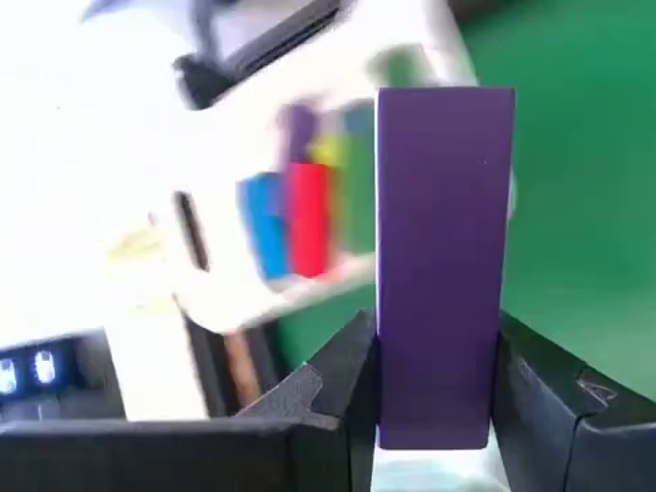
Question: how long the long purple block is? Use m. Answer in a sentence.
Answer: That's around 0.075 m.

Question: For my lab report, what is the width of the long purple block? Use m. Answer in a sentence.
Answer: I'd estimate 0.024 m.

